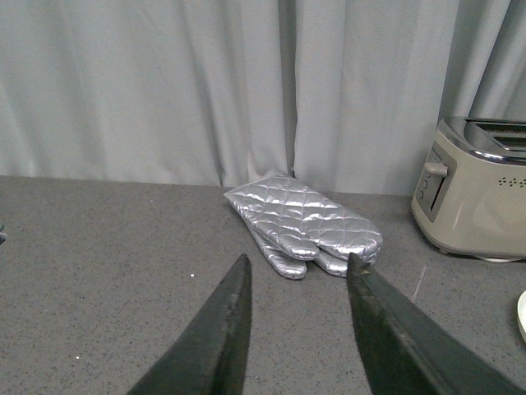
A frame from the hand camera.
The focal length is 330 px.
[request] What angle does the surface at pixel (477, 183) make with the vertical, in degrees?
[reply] About 3°
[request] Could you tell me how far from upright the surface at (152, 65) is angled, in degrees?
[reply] About 1°
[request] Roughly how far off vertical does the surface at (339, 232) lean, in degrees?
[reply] About 79°
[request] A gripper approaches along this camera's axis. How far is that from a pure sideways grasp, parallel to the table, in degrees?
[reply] About 32°
